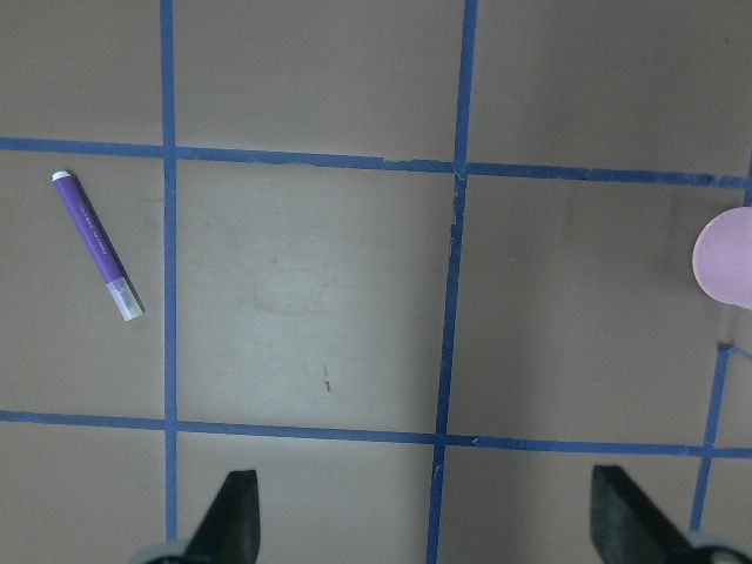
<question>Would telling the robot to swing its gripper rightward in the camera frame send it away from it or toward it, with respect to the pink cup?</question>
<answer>Toward it</answer>
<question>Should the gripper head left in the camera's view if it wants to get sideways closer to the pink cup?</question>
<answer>No</answer>
